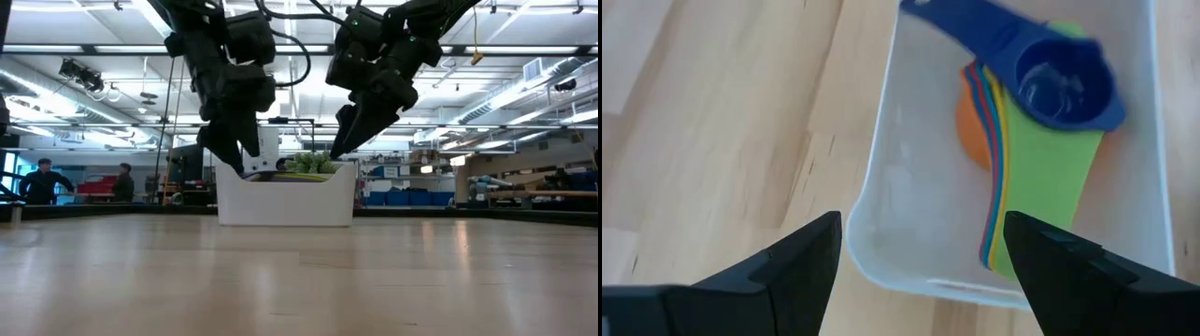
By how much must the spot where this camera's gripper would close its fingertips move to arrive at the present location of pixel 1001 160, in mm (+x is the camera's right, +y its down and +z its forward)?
(43, -24, 46)

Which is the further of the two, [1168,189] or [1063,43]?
[1168,189]

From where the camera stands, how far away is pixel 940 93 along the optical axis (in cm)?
24.1

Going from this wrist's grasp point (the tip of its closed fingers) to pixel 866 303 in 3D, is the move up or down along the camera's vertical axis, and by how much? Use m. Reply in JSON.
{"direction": "down", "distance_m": 0.069}

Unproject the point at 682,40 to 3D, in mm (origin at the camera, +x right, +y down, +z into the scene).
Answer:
(-181, -109, 250)

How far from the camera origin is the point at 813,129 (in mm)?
231

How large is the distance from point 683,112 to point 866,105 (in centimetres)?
14.2

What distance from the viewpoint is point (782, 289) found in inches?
2.45

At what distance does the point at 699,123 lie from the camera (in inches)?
9.06

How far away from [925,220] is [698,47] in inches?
9.17

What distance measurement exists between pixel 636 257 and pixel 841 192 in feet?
0.472

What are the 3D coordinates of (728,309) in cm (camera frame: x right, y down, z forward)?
(-2.6, 2.1, 4.5)

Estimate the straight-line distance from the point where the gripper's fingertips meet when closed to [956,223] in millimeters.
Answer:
111

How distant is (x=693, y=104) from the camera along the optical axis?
0.769 feet

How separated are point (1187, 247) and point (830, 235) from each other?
261 millimetres

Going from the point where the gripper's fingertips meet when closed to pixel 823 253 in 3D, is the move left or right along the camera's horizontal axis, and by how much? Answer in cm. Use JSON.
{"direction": "left", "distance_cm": 3.2}

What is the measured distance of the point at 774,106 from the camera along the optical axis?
23.6 cm

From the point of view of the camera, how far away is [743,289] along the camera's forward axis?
0.054m

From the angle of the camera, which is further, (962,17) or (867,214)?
(867,214)

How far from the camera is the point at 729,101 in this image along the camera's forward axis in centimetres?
23.6

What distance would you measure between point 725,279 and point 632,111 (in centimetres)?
25.2

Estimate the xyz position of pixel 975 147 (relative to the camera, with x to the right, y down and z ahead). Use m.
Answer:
(0.052, -0.016, 0.206)

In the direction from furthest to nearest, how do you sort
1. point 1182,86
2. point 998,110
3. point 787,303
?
point 1182,86
point 998,110
point 787,303

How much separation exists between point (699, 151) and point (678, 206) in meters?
0.042

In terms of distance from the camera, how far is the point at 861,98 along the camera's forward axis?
0.784 feet

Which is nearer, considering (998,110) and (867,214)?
(998,110)

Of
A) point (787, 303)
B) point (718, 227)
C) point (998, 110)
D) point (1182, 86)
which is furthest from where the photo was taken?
point (1182, 86)
